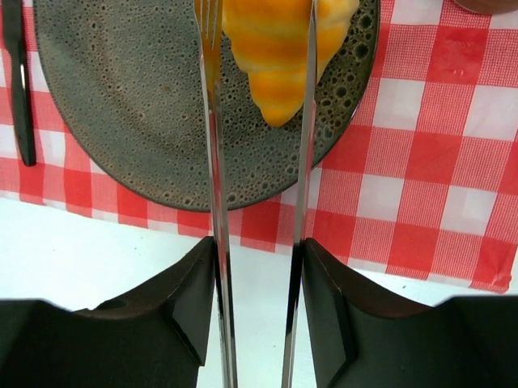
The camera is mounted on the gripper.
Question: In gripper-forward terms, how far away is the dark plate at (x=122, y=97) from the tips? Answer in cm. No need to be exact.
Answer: 14 centimeters

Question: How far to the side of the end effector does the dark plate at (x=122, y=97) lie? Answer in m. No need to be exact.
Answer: left 0.11 meters

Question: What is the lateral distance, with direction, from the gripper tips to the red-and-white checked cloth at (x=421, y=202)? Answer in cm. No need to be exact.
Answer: right 11 centimeters

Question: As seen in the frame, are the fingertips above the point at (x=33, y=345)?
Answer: yes

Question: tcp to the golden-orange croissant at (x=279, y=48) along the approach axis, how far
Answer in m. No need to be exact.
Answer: 0.08 meters

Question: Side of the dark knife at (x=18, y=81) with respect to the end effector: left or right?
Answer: left

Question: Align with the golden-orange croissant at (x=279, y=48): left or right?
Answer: right

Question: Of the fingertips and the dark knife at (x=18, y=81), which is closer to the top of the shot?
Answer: the dark knife at (x=18, y=81)

